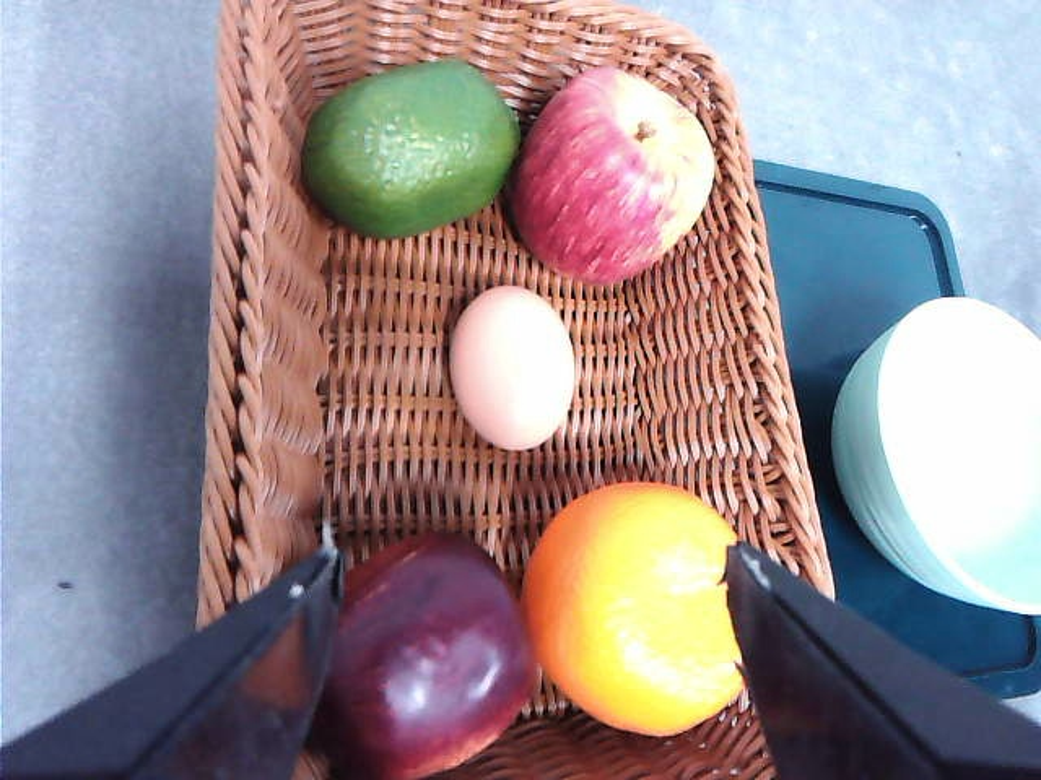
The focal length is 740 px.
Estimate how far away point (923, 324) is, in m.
0.339
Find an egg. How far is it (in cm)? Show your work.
Pixel: (513, 368)
Endpoints: (512, 286), (512, 450)
Apparent size = 450 - 286 = 164 px
Real size ≈ 5.9 cm
Depth = focal length * real size / apparent size = 740 * 5.9 / 164 = 26.6 cm
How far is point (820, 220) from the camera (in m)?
0.407
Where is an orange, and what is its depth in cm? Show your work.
Pixel: (630, 606)
Endpoints: (624, 483), (638, 732)
Apparent size = sqrt((638 - 624)^2 + (732 - 483)^2) = 249 px
Real size ≈ 7.6 cm
Depth = focal length * real size / apparent size = 740 * 7.6 / 249 = 22.6 cm
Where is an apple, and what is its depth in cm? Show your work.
Pixel: (614, 173)
Endpoints: (552, 266), (666, 94)
Apparent size = sqrt((666 - 552)^2 + (266 - 94)^2) = 206 px
Real size ≈ 7.6 cm
Depth = focal length * real size / apparent size = 740 * 7.6 / 206 = 27.3 cm
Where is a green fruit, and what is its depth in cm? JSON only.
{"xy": [410, 147], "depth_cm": 24.0}
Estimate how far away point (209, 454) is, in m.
0.190
